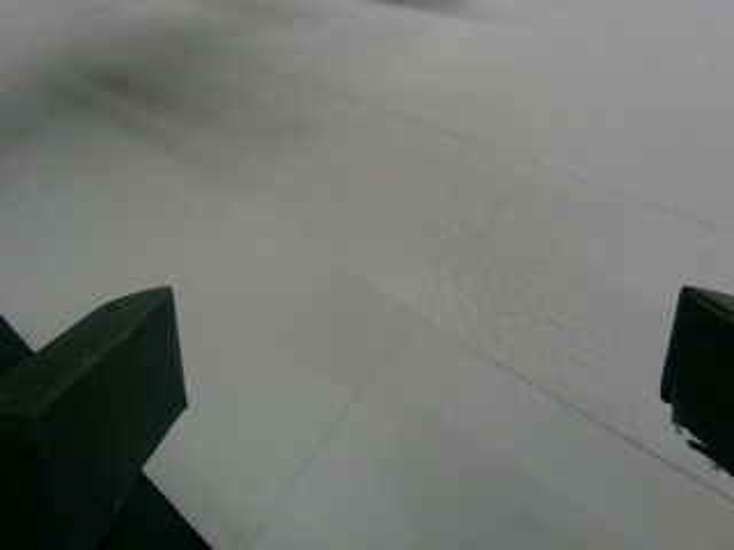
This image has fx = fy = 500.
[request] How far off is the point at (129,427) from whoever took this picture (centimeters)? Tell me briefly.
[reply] Roughly 7.6 centimetres from the viewpoint.
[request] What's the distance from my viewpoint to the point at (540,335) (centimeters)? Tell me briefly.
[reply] 18.5 centimetres or so.
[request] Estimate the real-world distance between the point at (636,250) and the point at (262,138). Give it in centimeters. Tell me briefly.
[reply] Just about 19.6 centimetres.
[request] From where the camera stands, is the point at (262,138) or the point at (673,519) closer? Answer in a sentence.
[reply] The point at (673,519) sits closer.
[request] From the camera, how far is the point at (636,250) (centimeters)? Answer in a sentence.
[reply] The camera is 19.4 centimetres from the point at (636,250).
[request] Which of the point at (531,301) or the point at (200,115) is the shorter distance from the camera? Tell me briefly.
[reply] Looks like the point at (531,301).
